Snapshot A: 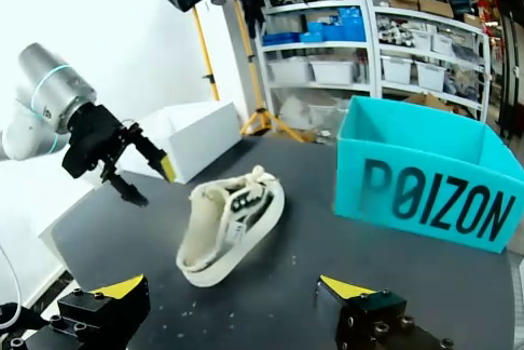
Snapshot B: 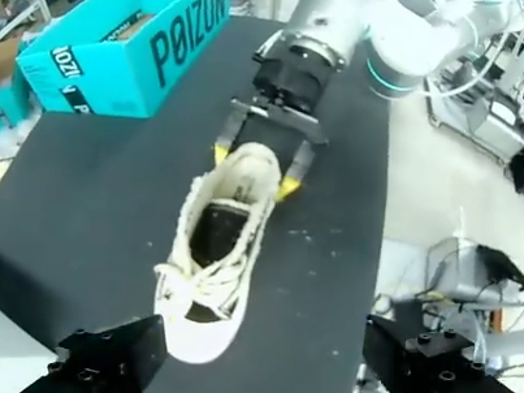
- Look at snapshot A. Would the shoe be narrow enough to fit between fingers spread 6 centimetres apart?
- No
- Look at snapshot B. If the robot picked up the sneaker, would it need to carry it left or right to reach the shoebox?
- Left
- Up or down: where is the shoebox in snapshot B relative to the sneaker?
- Up
